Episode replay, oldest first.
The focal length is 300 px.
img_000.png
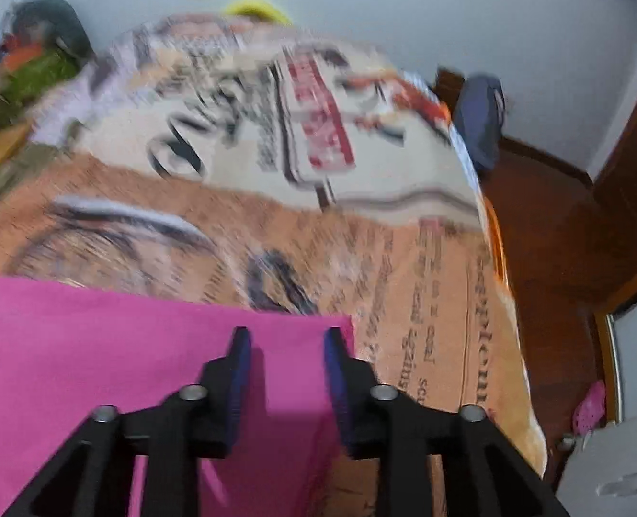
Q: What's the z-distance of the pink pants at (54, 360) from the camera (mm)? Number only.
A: 96
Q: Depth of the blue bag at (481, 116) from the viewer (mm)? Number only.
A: 1005
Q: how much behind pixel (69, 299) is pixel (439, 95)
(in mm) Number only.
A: 512
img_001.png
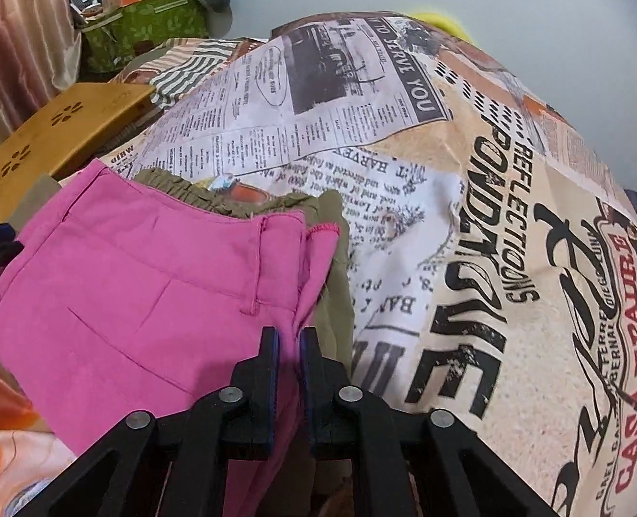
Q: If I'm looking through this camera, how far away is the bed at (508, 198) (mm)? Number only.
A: 223
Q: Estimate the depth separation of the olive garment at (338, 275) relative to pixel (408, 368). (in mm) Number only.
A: 41
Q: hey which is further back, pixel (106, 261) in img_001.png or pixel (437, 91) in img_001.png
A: pixel (437, 91) in img_001.png
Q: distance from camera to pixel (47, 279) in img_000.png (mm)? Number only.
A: 124
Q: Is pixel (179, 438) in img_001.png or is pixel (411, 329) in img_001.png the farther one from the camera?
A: pixel (411, 329) in img_001.png
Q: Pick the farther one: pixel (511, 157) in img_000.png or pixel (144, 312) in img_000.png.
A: pixel (511, 157) in img_000.png
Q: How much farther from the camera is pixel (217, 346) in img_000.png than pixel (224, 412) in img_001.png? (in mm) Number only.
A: 58
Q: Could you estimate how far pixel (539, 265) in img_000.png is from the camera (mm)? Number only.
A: 923
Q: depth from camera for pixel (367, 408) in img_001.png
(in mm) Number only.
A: 71
